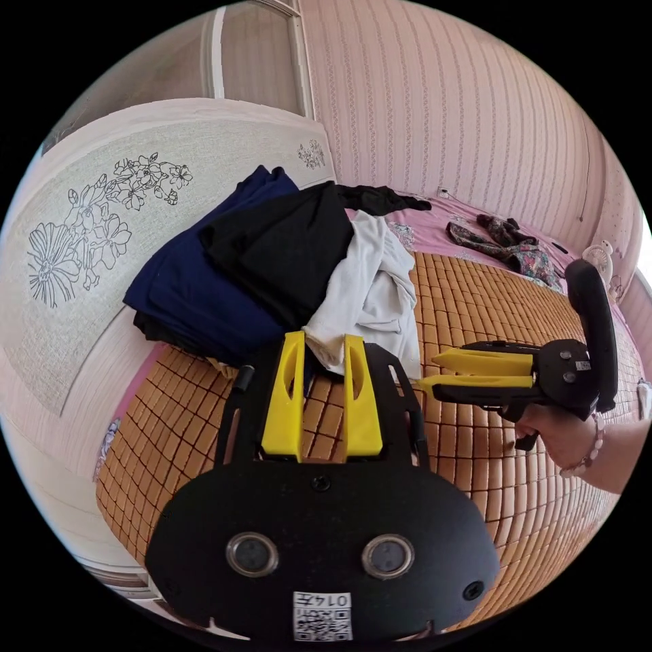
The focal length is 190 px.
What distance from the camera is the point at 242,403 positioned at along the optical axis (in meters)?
0.073

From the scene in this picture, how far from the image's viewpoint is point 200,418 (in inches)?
7.13

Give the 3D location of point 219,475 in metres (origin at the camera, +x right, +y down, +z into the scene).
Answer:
(-0.034, 0.044, 0.044)

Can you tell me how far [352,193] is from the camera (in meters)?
0.758

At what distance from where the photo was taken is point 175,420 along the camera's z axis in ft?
0.583

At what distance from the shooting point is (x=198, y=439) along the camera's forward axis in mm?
165

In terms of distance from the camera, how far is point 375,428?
0.219 ft

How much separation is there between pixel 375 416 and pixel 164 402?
281mm

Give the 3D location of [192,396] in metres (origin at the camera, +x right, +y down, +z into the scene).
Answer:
(-0.175, 0.081, 0.200)

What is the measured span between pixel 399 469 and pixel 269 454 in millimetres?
45

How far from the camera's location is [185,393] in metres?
0.202

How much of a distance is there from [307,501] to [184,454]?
0.702 feet

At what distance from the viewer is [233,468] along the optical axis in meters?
0.046

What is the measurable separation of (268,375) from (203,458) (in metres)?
0.169

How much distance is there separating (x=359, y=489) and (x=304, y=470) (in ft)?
0.057

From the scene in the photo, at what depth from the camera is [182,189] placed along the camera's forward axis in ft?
0.770

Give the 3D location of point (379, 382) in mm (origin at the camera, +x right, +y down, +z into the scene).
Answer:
(24, 23, 86)

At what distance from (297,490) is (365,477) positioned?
0.066 feet
